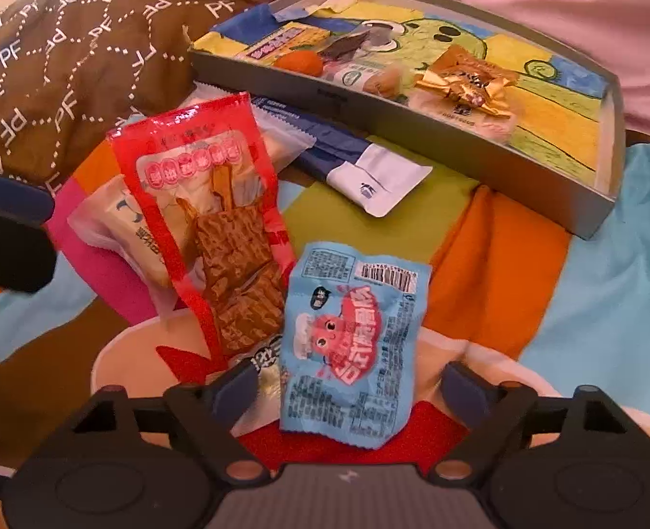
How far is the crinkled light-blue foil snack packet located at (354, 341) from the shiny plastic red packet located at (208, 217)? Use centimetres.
About 8.9 centimetres
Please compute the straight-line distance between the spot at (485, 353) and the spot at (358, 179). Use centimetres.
About 10.7 centimetres
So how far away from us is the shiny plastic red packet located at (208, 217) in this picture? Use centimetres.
About 16.3 centimetres
